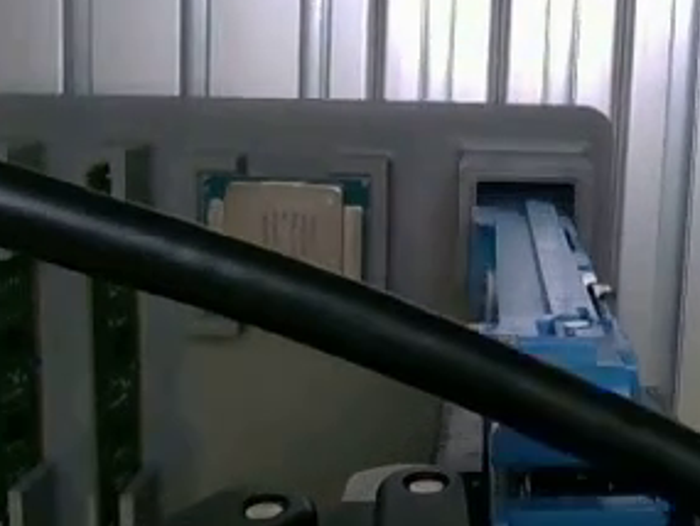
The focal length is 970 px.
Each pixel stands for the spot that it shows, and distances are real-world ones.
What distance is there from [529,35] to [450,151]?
45 millimetres

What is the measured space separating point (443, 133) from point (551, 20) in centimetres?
5.0

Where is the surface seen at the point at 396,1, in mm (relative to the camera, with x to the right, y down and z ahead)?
(15, -84, 305)

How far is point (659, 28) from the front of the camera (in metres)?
0.29

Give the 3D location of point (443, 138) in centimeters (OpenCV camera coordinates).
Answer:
(3.0, -4.0, 30.5)

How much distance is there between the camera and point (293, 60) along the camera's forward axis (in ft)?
1.03

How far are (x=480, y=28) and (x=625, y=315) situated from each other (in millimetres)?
106

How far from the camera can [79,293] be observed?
1.099 ft

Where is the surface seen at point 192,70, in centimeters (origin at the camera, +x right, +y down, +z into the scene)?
(-5.1, -6.3, 32.0)

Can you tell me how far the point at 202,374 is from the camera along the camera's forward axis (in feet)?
1.10

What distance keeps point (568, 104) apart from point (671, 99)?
0.110ft

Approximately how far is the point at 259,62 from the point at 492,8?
7.7 centimetres

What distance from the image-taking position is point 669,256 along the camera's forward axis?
1.014 feet

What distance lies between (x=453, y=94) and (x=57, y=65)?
5.10 inches

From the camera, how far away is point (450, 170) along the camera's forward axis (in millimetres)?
305

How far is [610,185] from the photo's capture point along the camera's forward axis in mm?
303

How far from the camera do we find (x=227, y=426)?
33.6 centimetres

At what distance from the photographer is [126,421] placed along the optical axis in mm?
331
